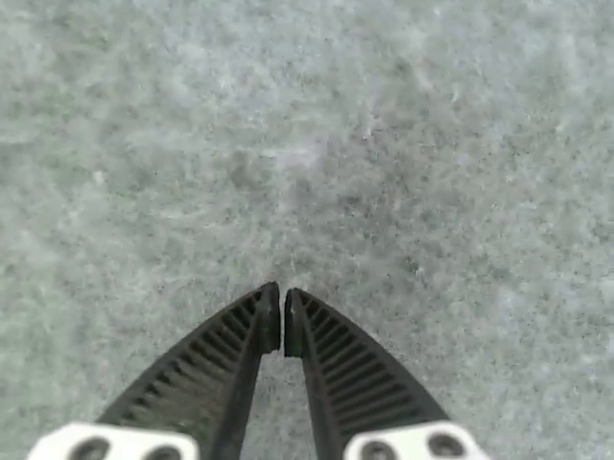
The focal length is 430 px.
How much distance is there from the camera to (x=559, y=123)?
182 millimetres

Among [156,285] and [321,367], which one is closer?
[321,367]

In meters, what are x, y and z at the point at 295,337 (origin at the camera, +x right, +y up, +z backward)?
(-0.002, -0.031, -0.118)

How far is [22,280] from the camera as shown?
13.1 centimetres

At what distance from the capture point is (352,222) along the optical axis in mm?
156

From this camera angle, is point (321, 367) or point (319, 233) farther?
point (319, 233)

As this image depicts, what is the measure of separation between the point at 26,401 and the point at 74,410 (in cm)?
1.4

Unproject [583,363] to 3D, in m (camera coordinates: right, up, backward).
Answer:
(0.109, -0.054, -0.169)

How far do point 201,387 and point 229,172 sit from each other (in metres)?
0.079

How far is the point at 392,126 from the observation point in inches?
6.48

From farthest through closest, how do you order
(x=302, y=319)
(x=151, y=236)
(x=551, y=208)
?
(x=551, y=208) > (x=151, y=236) > (x=302, y=319)

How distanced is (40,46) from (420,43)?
0.134 m

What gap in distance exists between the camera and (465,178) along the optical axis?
168 millimetres

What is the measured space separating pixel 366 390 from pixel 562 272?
12.3cm

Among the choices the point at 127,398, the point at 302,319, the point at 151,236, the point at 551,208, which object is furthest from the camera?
the point at 551,208

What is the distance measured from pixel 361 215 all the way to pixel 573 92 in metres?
0.111

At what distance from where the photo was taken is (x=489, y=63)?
0.178m

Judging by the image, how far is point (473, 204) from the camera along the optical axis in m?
0.168

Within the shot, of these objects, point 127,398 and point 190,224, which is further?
point 190,224

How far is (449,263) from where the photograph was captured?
0.532 ft

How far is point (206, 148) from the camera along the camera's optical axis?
0.148 m

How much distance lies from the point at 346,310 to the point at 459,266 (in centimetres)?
4.7

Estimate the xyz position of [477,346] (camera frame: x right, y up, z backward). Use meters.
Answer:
(0.064, -0.044, -0.160)
